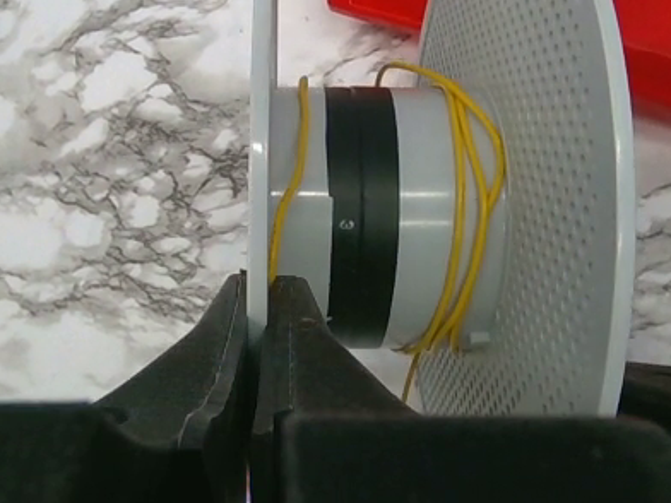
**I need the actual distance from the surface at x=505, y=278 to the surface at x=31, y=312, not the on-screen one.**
Somewhere around 13.9 inches.

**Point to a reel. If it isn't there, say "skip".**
x=391, y=219

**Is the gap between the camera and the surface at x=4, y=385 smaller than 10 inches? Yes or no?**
no

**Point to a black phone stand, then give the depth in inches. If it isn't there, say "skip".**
skip

